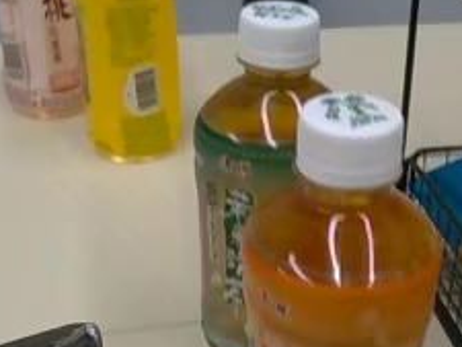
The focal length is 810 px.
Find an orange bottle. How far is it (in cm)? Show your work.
Position in the image: (341, 335)
Opposite edges: (246, 314), (429, 316)
Span in pixels = sqrt((429 - 246)**2 + (316 - 314)**2) = 183 px
True span ~ 5.5 cm
Distance = focal length * true span / span in pixels = 810 * 5.5 / 183 = 24.3 cm
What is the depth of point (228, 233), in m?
0.317
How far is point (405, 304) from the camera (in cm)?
23.4
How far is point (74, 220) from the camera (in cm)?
45.1
